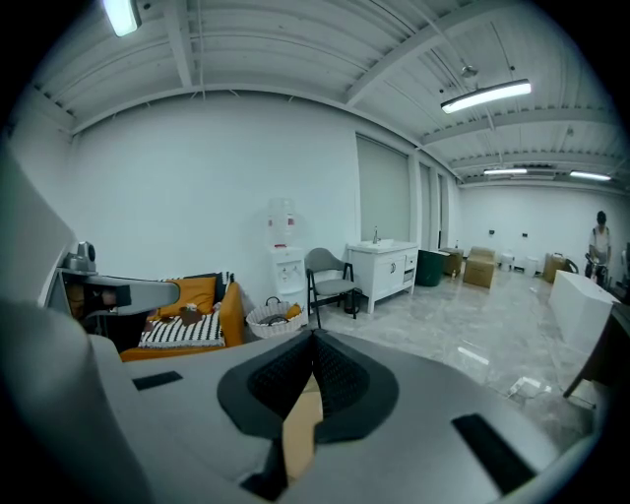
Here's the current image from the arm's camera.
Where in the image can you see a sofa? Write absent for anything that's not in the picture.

column 232, row 317

